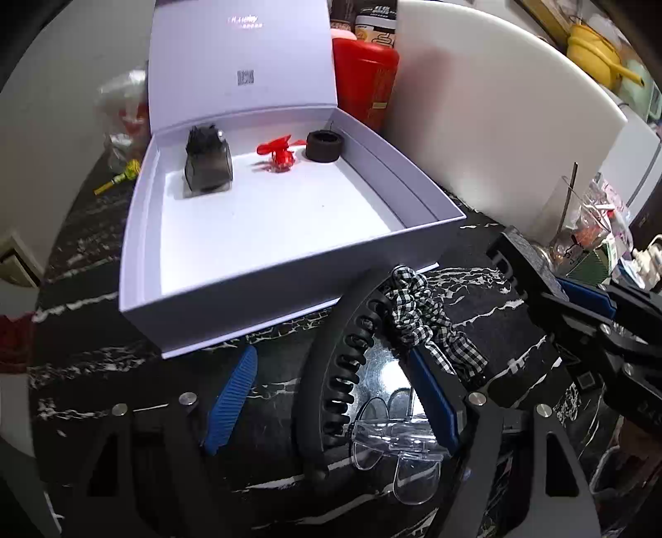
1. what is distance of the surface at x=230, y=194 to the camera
222 mm
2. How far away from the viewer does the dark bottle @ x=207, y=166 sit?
200 mm
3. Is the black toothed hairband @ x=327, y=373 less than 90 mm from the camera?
nope
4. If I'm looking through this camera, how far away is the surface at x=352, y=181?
258 mm
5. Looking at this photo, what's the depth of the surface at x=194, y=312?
114 mm
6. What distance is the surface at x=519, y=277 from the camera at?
110 mm
